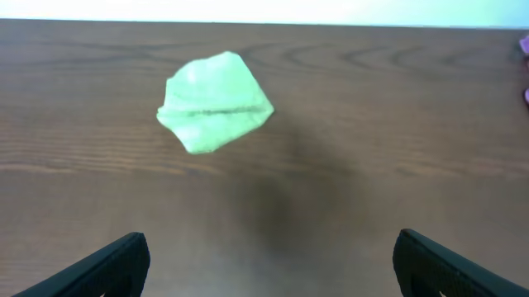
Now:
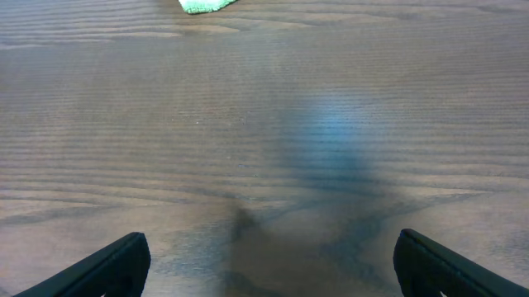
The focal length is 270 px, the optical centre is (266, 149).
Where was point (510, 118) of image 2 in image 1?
hidden
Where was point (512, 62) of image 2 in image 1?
[406, 219]
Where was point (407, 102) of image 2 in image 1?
[337, 248]
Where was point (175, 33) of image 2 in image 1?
[181, 170]
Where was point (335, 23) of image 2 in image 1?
[297, 173]
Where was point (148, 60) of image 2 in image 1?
[161, 195]
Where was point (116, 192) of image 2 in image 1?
out of view
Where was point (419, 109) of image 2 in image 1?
[344, 254]
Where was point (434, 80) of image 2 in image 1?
[356, 230]
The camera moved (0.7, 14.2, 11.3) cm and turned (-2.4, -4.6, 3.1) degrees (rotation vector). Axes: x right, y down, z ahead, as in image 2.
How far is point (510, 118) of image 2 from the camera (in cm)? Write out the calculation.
Same point in image 1: hidden, so can't triangulate
Depth ~ 20.2 cm
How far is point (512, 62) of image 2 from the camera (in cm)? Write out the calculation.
Same point in image 1: (406, 219)
Lens distortion: small
With the camera's turn undone = (406, 219) rotated by (2.4, 4.6, -3.1) degrees = (437, 202)
Parallax in y = 202 - 62 = 140 px
Pixels from centre = 202 - 149 = 53 px
Depth = (focal length * move down - pixels from centre * move ahead) / parallax = (270 * 14.2 - 53 * 11.3) / 140 = (3834 - 598.9) / 140 = 3235.1 / 140 = 23.1 cm
